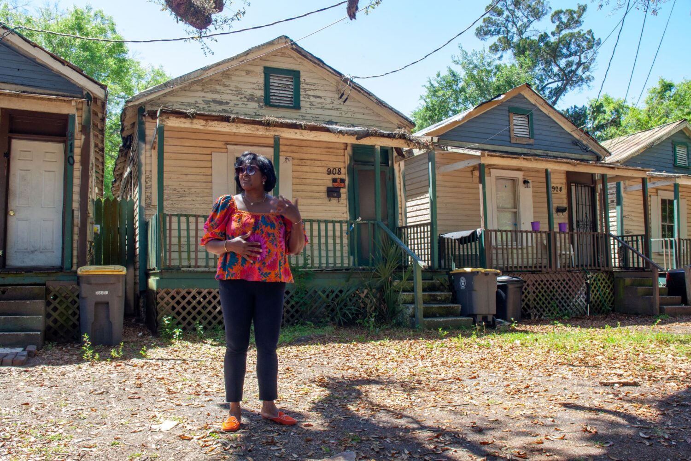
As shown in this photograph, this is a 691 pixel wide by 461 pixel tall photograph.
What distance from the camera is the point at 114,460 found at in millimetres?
3262

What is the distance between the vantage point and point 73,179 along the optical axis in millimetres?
9172

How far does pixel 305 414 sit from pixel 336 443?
2.23 feet

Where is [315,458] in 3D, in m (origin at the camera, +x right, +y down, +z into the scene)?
(-0.18, 1.35, 3.36)

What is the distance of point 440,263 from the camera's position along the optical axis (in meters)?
11.9

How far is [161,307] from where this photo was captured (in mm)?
8531

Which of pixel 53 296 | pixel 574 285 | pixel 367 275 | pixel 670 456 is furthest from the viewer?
pixel 574 285

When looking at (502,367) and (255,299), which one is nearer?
(255,299)

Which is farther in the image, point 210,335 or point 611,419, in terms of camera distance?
point 210,335

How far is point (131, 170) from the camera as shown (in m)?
12.2

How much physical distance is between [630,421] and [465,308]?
555cm

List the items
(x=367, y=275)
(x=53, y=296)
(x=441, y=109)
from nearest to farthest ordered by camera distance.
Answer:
(x=53, y=296)
(x=367, y=275)
(x=441, y=109)

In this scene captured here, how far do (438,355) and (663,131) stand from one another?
573 inches

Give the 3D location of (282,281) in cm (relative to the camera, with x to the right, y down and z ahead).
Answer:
(-41, 33, 367)

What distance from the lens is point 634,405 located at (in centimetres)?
458

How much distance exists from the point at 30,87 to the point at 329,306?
5988 mm

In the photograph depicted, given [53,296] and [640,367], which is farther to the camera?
[53,296]

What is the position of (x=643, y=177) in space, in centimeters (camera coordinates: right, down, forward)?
(751, -133, 1423)

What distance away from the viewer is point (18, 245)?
900 cm

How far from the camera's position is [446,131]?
45.3 ft

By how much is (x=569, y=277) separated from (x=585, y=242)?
103cm

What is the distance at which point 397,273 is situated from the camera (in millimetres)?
10266

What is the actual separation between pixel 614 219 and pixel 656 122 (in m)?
22.1
